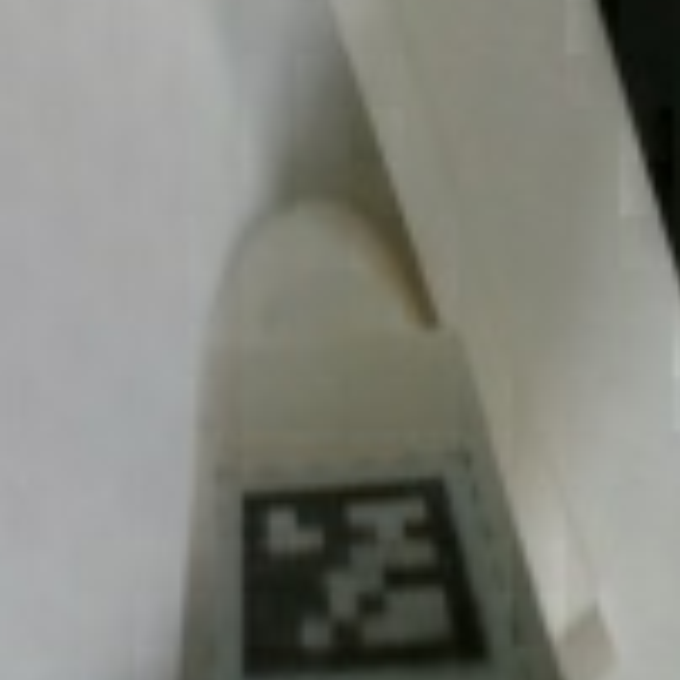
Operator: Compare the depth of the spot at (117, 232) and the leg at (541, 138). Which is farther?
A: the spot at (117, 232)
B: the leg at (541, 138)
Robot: A
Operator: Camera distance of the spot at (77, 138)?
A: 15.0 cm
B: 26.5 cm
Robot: A
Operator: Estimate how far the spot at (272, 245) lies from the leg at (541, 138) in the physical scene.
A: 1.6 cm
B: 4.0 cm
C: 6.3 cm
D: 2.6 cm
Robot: B
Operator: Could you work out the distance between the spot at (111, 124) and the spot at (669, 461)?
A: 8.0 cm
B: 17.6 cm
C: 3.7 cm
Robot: A
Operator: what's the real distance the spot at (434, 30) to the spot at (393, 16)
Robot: 0.5 cm
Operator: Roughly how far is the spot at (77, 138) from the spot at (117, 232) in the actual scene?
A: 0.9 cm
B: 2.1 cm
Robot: A
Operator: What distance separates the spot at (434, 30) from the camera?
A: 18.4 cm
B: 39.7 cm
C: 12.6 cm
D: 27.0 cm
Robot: C
